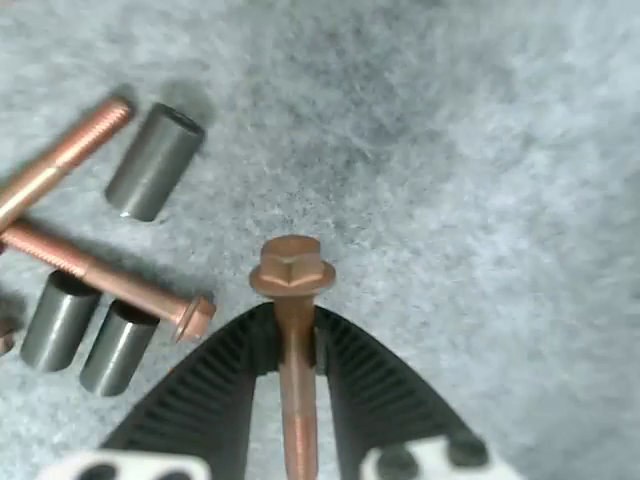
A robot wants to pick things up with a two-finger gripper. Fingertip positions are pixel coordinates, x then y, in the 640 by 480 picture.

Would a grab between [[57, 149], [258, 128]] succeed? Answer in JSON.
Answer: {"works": false, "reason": "blocked"}

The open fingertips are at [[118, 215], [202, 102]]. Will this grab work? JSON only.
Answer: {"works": true}

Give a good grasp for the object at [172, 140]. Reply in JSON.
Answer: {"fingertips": [[102, 124], [213, 194]]}

